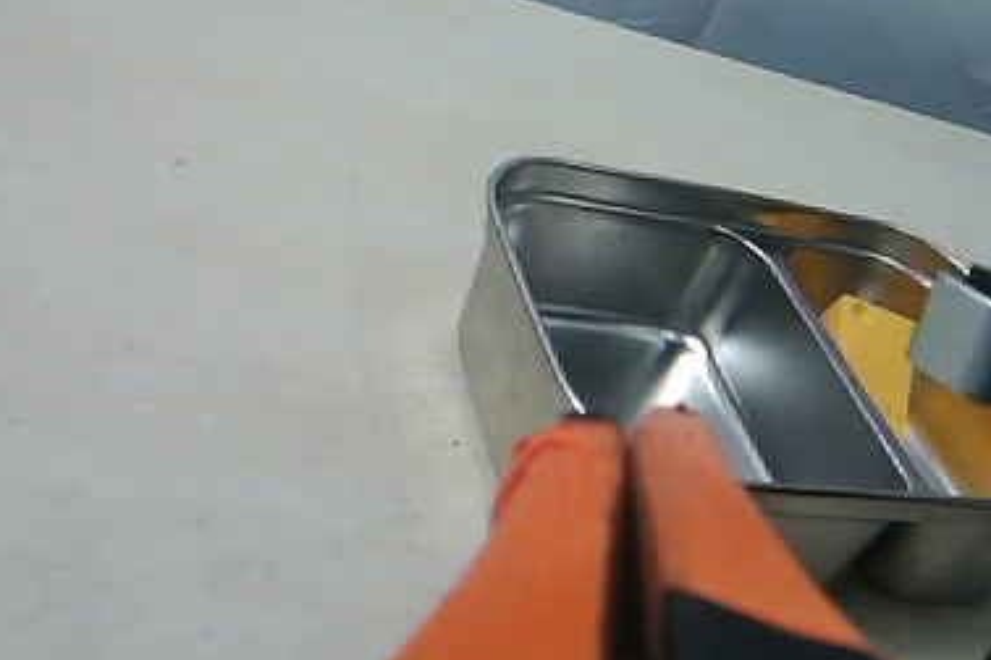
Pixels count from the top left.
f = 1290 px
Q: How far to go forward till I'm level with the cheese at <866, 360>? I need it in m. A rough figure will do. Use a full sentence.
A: Counting only the direction the gripper points, the cheese at <866, 360> is ahead of the jaw tips by 0.33 m.
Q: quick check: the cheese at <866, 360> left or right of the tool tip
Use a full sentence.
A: Relative to my fingers, the cheese at <866, 360> is on my right.
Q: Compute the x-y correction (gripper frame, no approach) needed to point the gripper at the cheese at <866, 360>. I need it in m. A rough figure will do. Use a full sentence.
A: To line the gripper up with the cheese at <866, 360> in its own frame, it should move 0.09 m to the right and 0.17 m down.
